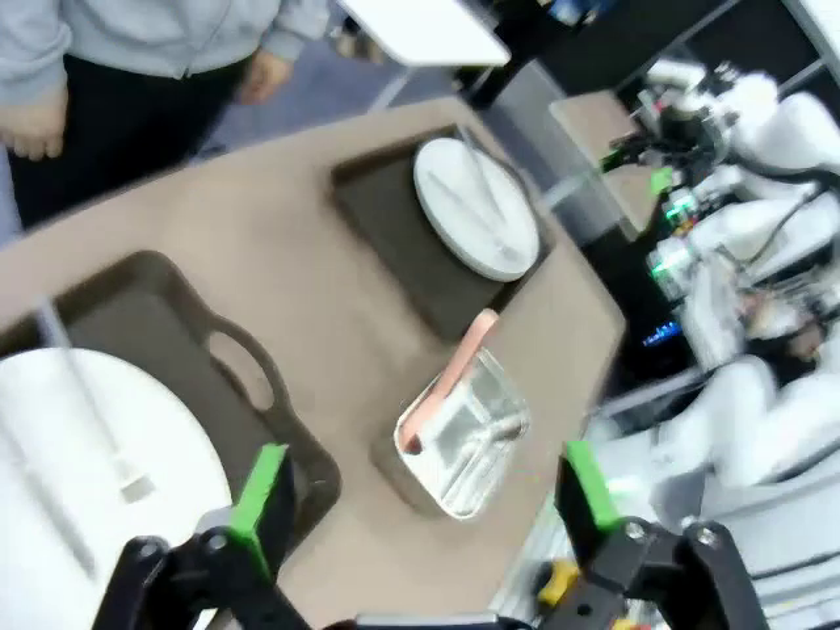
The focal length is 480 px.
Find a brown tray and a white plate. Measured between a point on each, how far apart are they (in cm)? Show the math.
Brown tray: pixel (138, 314), depth ≈ 37.0 cm
White plate: pixel (496, 243), depth ≈ 75.6 cm
Gap in the image plane ≈ 39.2 cm
Depth gap = 75.6 - 37.0 = 38.6 cm
Straight-line distance = √(gap in the image plane² + depth gap²) = √(39.2² + 38.6²) = 55.0 cm
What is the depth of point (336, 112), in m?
2.033
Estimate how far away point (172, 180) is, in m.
0.445
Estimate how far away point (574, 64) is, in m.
3.608
